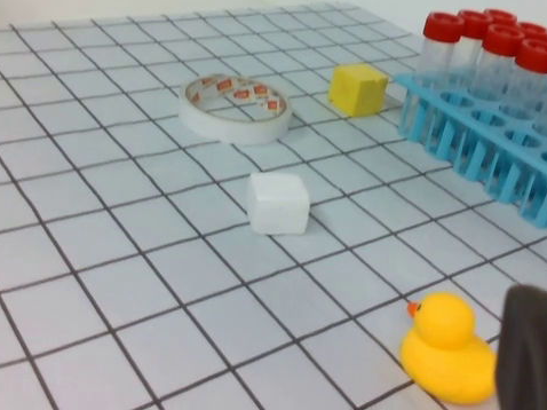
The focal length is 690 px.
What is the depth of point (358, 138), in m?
0.569
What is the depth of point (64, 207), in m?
0.425
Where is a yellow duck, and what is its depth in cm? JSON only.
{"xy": [451, 363], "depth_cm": 32.3}
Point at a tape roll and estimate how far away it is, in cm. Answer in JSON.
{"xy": [201, 92], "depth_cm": 59.0}
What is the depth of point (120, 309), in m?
0.354
